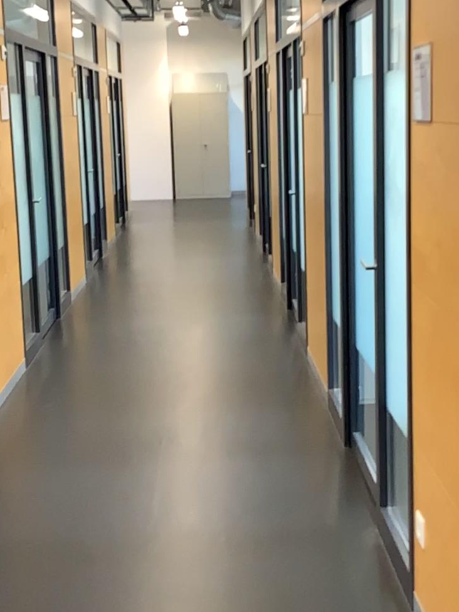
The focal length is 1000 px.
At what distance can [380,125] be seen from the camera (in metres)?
4.13

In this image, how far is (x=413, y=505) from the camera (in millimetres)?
3023

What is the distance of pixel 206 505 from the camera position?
414 centimetres

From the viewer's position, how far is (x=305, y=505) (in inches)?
163

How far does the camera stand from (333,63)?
14.9 feet

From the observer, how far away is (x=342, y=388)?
16.1ft

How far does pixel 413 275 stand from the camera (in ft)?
9.56

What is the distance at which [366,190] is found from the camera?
14.2ft

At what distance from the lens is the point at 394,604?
10.8 feet
